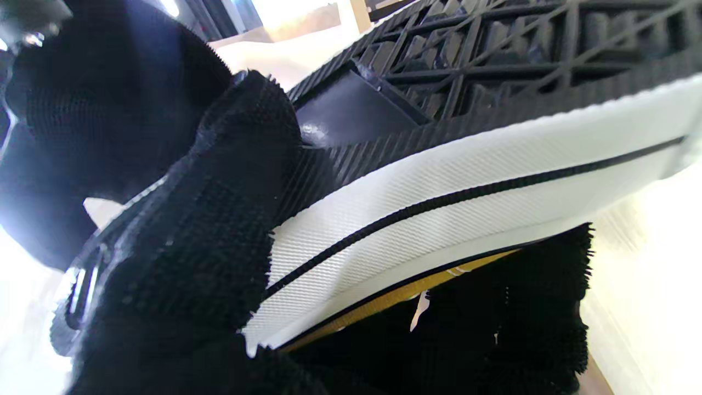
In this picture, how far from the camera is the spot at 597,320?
0.305 meters
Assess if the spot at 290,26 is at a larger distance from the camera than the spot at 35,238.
Yes
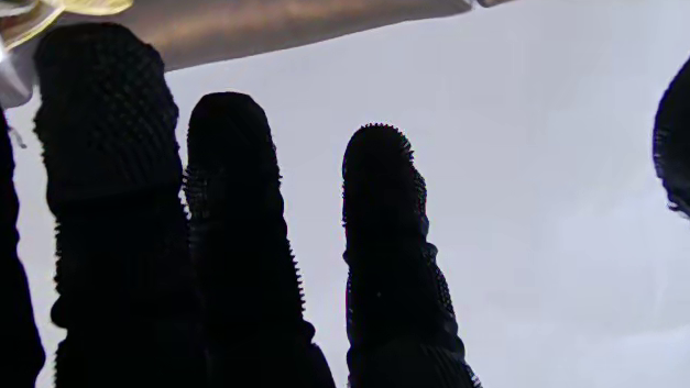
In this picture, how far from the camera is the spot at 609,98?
0.601 meters
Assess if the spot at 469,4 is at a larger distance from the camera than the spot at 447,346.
Yes
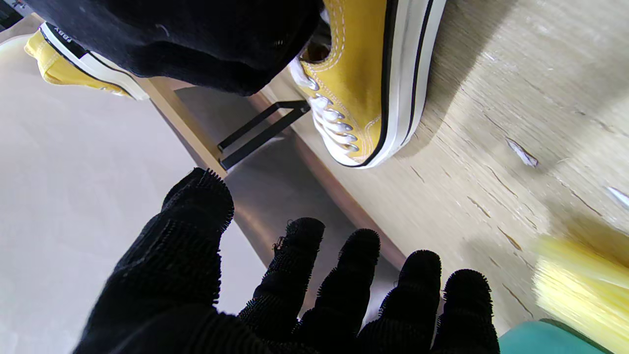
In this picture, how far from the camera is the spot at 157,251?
0.065 meters
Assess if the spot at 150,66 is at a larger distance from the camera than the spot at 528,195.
No
